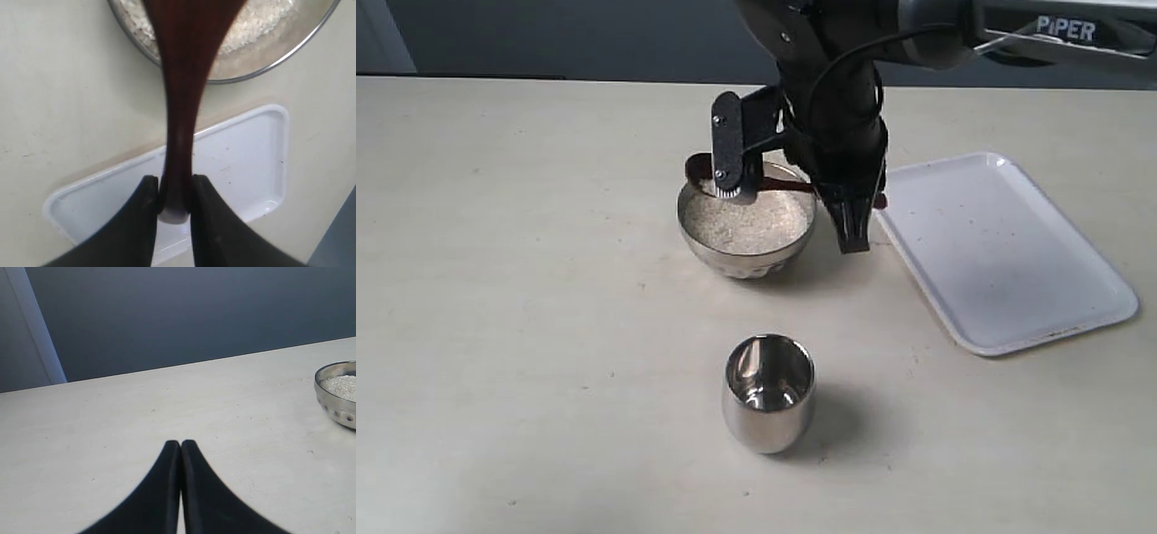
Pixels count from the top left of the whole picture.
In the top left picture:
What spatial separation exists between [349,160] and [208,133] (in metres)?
0.25

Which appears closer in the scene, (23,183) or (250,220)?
(23,183)

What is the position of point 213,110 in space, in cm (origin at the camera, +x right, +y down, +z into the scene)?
(3.4, -1.1, 25.5)

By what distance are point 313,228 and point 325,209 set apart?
0.05 metres

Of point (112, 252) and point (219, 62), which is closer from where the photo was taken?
point (112, 252)

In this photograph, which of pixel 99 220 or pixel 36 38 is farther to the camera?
pixel 99 220

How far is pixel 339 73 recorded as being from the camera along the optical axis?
0.925 feet

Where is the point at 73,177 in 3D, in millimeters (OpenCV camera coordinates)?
(-93, 49, 248)

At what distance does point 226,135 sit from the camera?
0.28 m

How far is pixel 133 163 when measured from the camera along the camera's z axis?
255 mm

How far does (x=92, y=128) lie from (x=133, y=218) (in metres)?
0.16

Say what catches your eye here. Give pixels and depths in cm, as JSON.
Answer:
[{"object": "bowl", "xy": [267, 67], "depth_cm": 16.5}, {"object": "spoon", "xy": [178, 110], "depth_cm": 8.7}]

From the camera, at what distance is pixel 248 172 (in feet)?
1.07

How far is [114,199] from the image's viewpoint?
27.8 centimetres

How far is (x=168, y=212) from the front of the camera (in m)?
0.11

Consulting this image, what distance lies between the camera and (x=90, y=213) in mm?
280

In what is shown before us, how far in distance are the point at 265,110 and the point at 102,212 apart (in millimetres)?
193

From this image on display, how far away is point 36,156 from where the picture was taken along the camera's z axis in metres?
0.22
